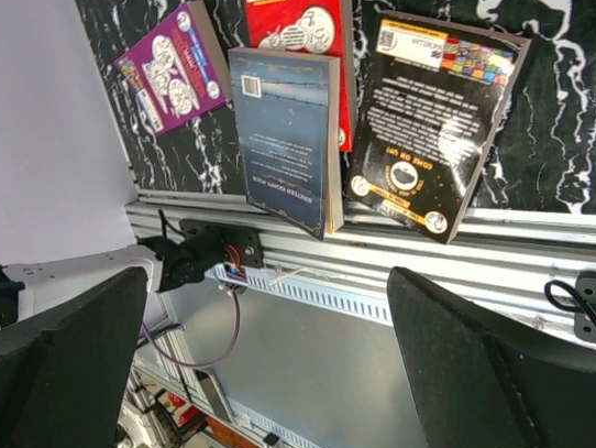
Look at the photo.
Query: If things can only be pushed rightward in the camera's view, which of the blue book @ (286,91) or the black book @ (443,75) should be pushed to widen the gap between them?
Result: the black book
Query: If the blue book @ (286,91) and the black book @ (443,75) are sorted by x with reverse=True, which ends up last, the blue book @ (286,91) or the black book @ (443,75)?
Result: the blue book
